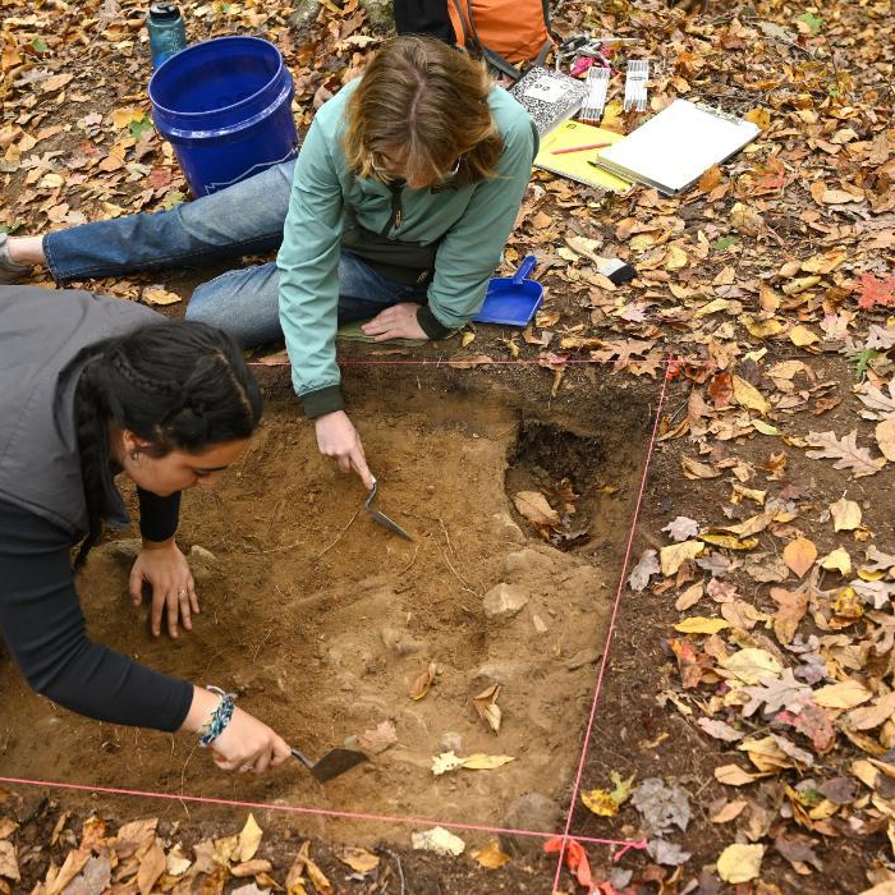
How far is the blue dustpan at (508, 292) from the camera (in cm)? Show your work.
Edge pixels: (526, 256), (526, 325)
Real size ≈ 28.7 cm
Size in the image = 325 − 256 = 69 px
Focal length ≈ 940 px
Distance = focal length × real size ÷ size in the image = 940 × 28.7 ÷ 69 = 391.0 cm
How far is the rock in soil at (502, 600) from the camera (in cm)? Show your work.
Edge pixels: (482, 600), (528, 600)
Real size ≈ 15.3 cm
Size in the image = 528 − 482 = 46 px
Distance = focal length × real size ÷ size in the image = 940 × 15.3 ÷ 46 = 312.7 cm
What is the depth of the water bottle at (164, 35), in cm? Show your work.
Edge pixels: (154, 3), (163, 63)
Real size ≈ 34.2 cm
Size in the image = √((163 − 154)² + (63 − 3)²) = 61 px
Distance = focal length × real size ÷ size in the image = 940 × 34.2 ÷ 61 = 527.0 cm
